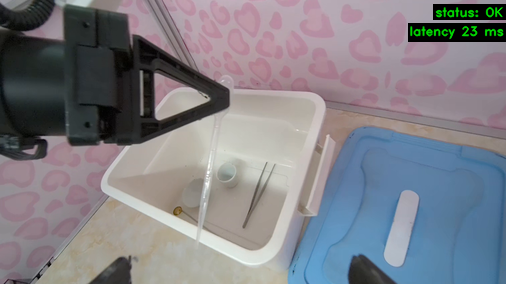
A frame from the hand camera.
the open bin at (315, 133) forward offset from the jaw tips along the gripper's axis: 198mm
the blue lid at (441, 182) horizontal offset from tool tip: 317mm right
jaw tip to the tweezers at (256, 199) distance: 361mm
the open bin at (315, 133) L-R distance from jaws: 101mm right
